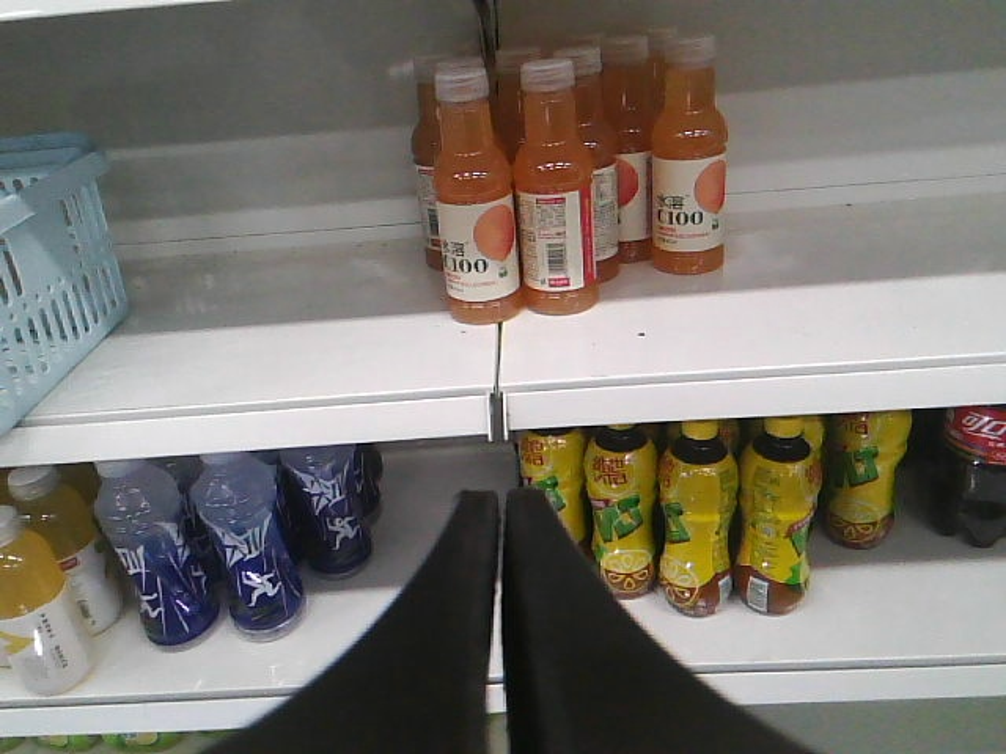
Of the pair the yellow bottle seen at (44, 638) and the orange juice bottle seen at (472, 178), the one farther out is the yellow bottle.
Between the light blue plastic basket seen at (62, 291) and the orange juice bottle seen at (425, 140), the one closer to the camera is the light blue plastic basket.
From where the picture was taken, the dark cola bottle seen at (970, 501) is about 757 millimetres away.
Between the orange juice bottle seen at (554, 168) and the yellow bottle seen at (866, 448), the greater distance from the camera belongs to the yellow bottle.
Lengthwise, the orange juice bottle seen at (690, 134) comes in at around 196 millimetres.
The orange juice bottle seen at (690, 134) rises 186 millimetres from the shelf.
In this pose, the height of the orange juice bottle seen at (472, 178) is 194 millimetres.
